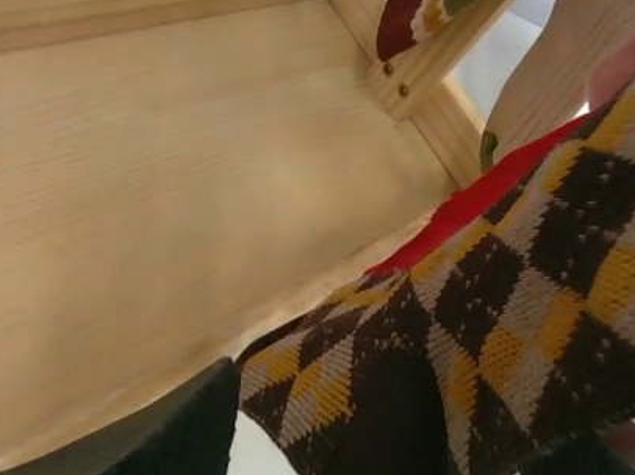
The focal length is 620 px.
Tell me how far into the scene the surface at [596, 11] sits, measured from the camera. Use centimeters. 33.2 centimeters
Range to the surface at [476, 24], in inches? 16.3 inches
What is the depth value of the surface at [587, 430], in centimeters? 8.5 centimeters
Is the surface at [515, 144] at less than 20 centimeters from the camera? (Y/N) N
